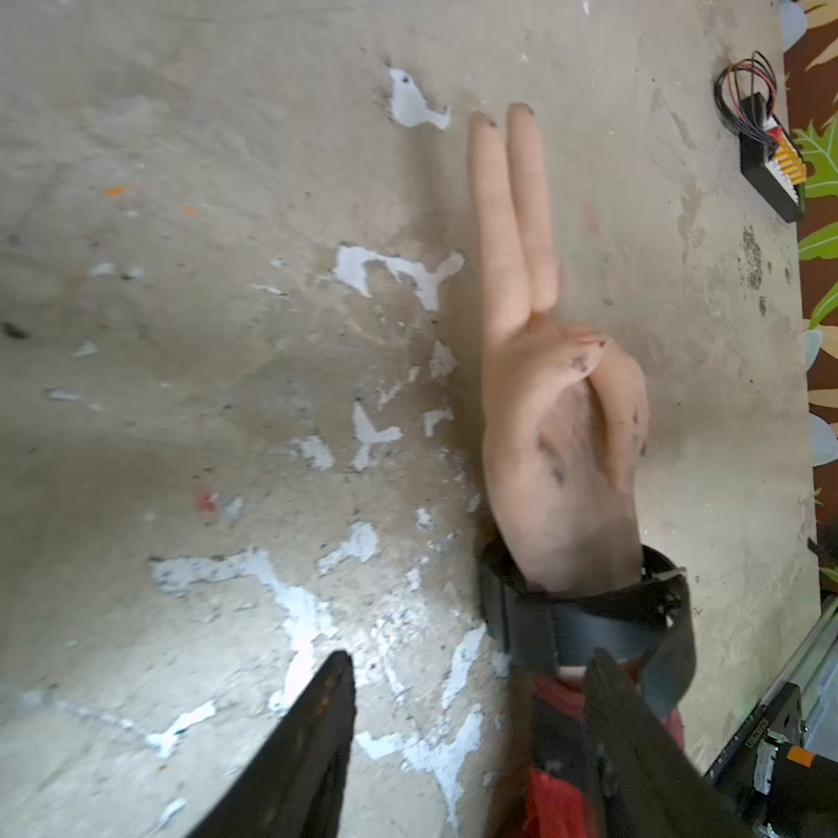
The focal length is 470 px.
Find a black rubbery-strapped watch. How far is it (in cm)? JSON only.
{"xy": [547, 630], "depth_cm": 16.1}
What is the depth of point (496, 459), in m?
0.151
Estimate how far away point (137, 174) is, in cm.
12.9
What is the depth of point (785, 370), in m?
0.500
